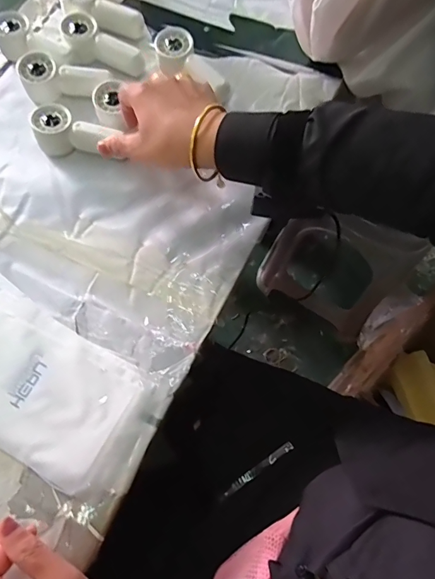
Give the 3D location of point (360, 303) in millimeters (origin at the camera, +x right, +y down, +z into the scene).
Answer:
(371, 40, 1042)

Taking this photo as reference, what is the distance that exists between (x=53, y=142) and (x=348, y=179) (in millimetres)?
337

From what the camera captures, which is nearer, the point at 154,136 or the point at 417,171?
the point at 417,171

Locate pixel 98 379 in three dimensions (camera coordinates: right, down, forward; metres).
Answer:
(-0.116, 0.089, 0.375)

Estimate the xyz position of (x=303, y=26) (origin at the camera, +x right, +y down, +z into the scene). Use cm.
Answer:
(10.5, -32.0, 52.5)

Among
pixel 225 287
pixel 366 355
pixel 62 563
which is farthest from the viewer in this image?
pixel 366 355

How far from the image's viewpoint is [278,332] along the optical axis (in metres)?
1.169

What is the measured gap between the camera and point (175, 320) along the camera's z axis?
0.404 meters

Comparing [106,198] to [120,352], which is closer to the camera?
[120,352]

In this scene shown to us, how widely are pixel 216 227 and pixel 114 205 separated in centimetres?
12.0

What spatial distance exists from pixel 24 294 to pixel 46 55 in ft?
0.986

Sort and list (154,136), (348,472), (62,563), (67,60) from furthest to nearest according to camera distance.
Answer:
(67,60) > (154,136) > (348,472) > (62,563)

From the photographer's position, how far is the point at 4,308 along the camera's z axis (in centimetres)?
40.2

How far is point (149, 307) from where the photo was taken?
0.410m

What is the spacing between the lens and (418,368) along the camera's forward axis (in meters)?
0.927

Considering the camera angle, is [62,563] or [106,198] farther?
[106,198]

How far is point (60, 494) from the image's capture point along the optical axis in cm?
33.3

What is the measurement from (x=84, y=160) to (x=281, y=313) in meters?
0.832

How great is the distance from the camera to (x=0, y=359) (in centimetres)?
38.0

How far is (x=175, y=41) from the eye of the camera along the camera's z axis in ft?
1.715

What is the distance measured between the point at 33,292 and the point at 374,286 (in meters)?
0.830

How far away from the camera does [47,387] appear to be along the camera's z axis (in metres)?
0.371

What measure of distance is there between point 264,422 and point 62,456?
30.3cm
